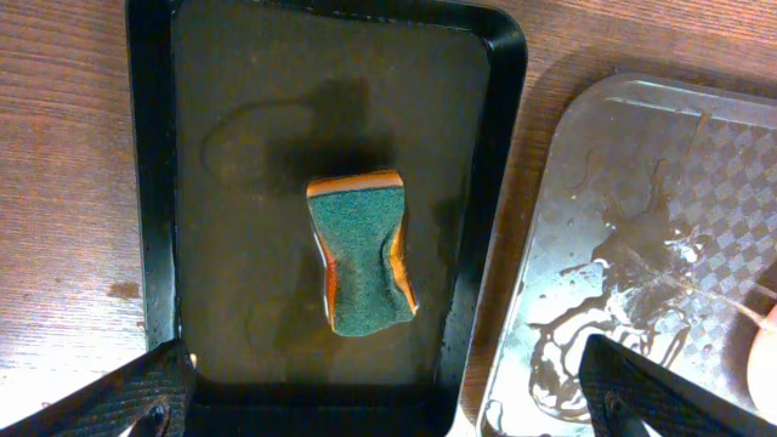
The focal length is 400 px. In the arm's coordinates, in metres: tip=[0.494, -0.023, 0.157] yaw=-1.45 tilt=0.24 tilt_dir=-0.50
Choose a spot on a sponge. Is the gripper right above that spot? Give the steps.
Sponge: pixel (362, 254)
Going straight down, the gripper lands at: (355, 218)
Error right in the image ≈ 0.003 m
Error up in the image ≈ -0.023 m
Image right, in the arm's axes = (cos(yaw), sin(yaw)) = (cos(-1.45), sin(-1.45)) = (0.121, -0.993)
Image up, in the arm's axes = (-sin(yaw), cos(yaw)) = (0.993, 0.121)
Move = error right · image right + error up · image up = 0.003 · (0.121, -0.993) + (-0.023) · (0.993, 0.121) = (-0.022, -0.006) m
New position = tip + move = (0.494, -0.023) + (-0.022, -0.006) = (0.472, -0.029) m
Length of the move = √((-0.022)² + (-0.006)²) = 0.023 m
Lined up (within 0.02 m)? 0.023 ≥ 0.02, so no
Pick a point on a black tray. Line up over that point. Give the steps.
Black tray: pixel (147, 182)
Going straight down, the gripper lands at: (355, 218)
Error right in the image ≈ -0.108 m
Error up in the image ≈ 0.021 m
Image right, in the arm's axes = (cos(yaw), sin(yaw)) = (cos(-1.45), sin(-1.45)) = (0.121, -0.993)
Image up, in the arm's axes = (-sin(yaw), cos(yaw)) = (0.993, 0.121)
Move = error right · image right + error up · image up = -0.108 · (0.121, -0.993) + 0.021 · (0.993, 0.121) = (0.008, 0.110) m
New position = tip + move = (0.494, -0.023) + (0.008, 0.110) = (0.502, 0.087) m
Length of the move = √(0.008² + 0.110²) = 0.110 m
Already lined up (within 0.02 m)? 0.110 ≥ 0.02, so no
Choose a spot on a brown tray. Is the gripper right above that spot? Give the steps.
Brown tray: pixel (631, 219)
Going straight down, the gripper lands at: (355, 218)
Error right in the image ≈ 0.200 m
Error up in the image ≈ -0.014 m
Image right, in the arm's axes = (cos(yaw), sin(yaw)) = (cos(-1.45), sin(-1.45)) = (0.121, -0.993)
Image up, in the arm's axes = (-sin(yaw), cos(yaw)) = (0.993, 0.121)
Move = error right · image right + error up · image up = 0.200 · (0.121, -0.993) + (-0.014) · (0.993, 0.121) = (0.010, -0.200) m
New position = tip + move = (0.494, -0.023) + (0.010, -0.200) = (0.504, -0.223) m
Length of the move = √(0.010² + (-0.200)²) = 0.200 m
Lined up (within 0.02 m)? 0.200 ≥ 0.02, so no
